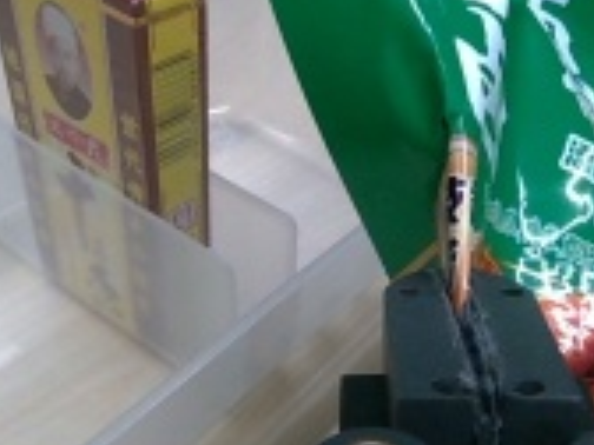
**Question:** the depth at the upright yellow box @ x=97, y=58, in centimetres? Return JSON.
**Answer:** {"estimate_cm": 20.8}

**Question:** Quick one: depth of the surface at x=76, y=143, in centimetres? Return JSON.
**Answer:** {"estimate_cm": 23.5}

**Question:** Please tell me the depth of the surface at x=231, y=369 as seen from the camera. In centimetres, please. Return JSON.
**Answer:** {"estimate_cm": 22.1}

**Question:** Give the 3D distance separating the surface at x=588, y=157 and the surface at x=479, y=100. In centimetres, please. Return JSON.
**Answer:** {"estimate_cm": 2.9}

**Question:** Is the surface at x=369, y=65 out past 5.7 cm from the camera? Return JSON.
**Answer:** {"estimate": true}

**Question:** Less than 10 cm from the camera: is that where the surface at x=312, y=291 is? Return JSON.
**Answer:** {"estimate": false}

